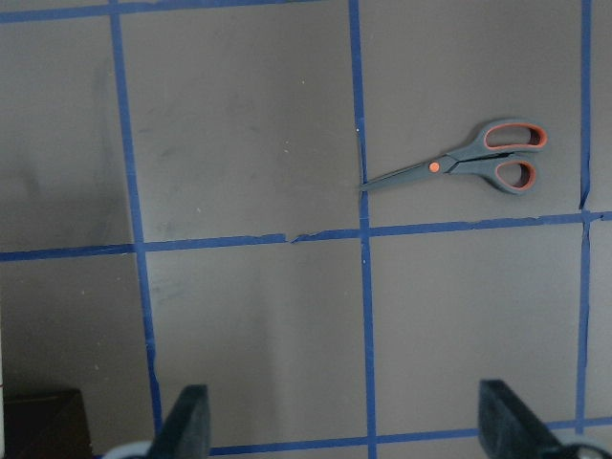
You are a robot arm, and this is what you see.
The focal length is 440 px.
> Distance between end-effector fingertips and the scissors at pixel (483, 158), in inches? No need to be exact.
approx. 15 in
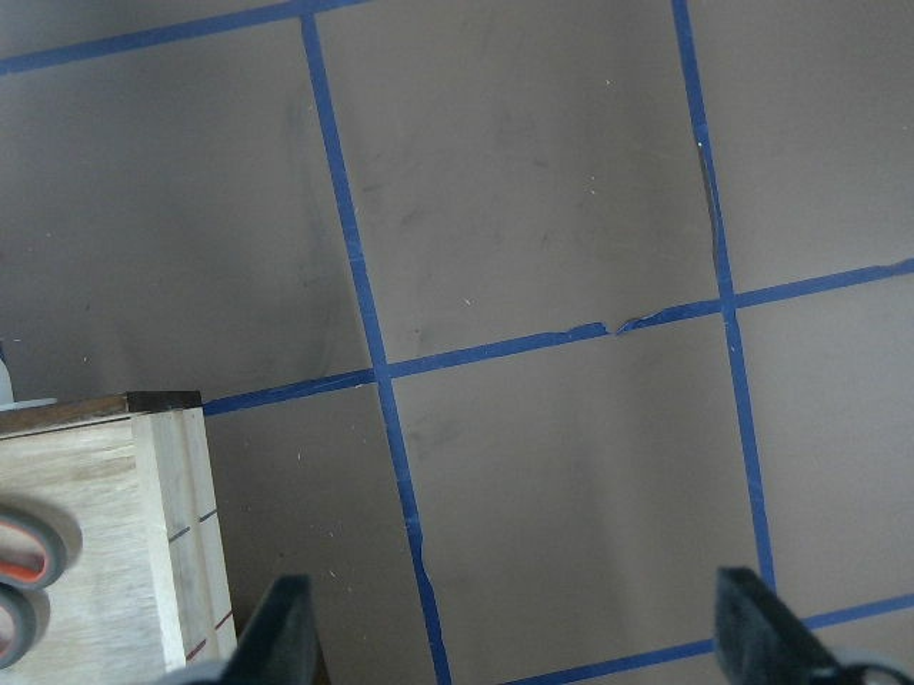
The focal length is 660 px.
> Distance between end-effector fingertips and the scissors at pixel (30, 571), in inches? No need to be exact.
approx. 11 in
